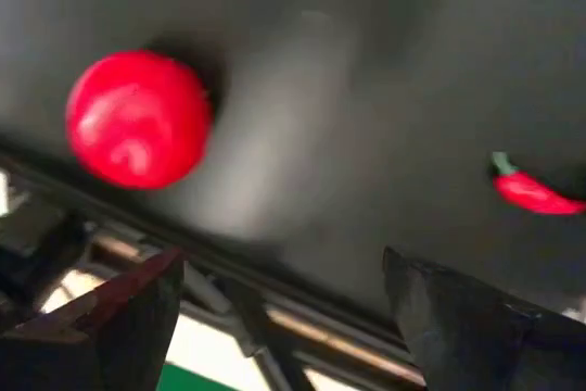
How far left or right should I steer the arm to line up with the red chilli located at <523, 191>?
right: 14.1 cm
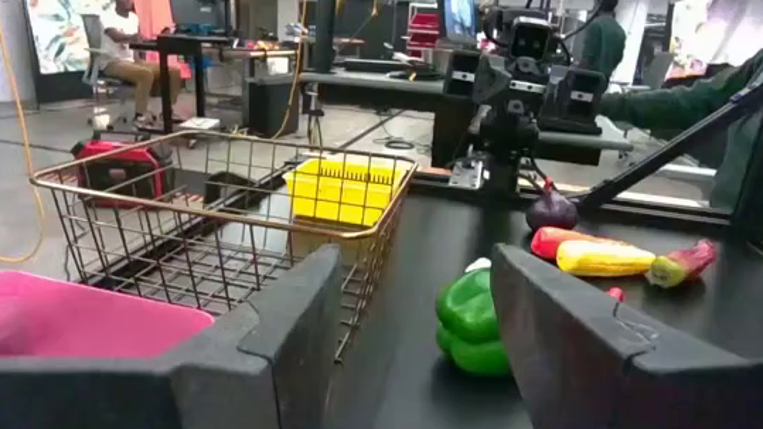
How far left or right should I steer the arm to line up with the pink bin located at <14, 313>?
left: 27.3 cm
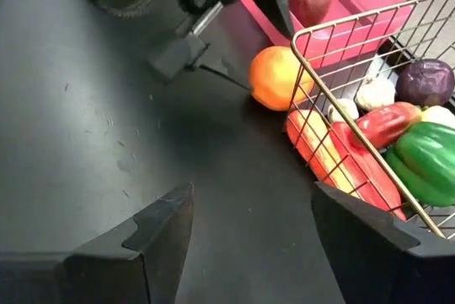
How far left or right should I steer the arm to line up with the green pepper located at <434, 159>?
right: 18.4 cm
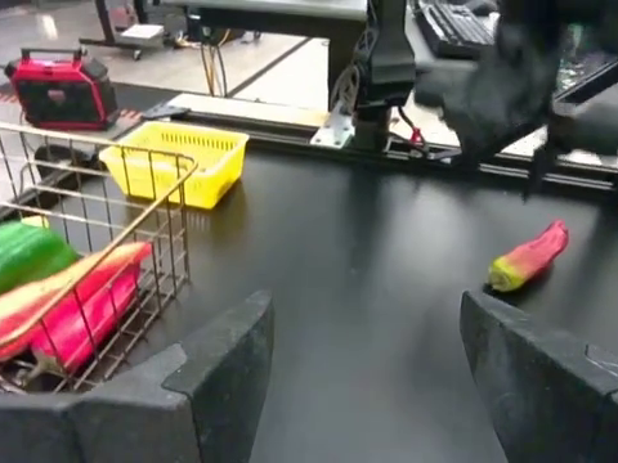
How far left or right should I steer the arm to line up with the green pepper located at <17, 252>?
left: 27.0 cm
